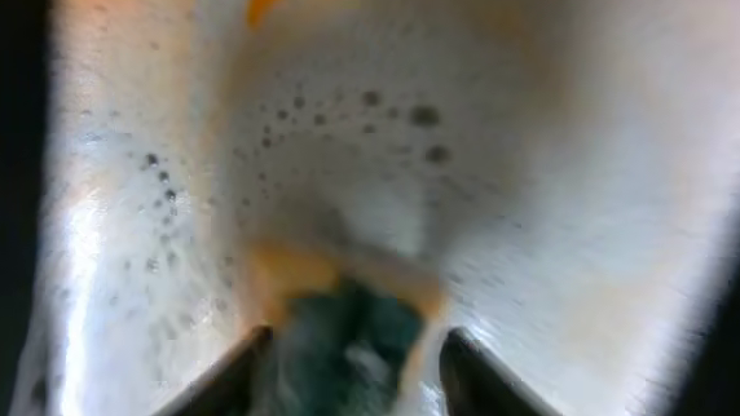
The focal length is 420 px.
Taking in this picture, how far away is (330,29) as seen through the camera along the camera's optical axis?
0.315ft

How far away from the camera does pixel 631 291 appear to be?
117 millimetres

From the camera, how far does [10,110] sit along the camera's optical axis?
0.323ft

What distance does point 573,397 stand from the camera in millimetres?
126

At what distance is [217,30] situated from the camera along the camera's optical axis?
3.75 inches

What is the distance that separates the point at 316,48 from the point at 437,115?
3.3 cm

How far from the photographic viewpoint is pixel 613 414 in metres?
0.129

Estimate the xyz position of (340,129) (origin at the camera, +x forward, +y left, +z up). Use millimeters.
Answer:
(102, 7, 19)

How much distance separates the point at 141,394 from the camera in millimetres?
120

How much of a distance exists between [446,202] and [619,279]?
0.054 meters

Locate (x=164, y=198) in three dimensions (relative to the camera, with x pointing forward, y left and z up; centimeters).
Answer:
(10.5, 5.2, 0.2)

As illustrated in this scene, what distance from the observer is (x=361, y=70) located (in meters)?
0.098

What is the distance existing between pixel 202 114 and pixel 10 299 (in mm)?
76

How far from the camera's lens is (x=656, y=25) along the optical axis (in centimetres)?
9.9

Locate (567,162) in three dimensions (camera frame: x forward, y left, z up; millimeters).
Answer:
(106, -50, 12)

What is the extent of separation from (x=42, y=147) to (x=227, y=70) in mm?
51

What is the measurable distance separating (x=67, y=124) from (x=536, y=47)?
11.5 cm

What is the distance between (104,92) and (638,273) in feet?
0.477
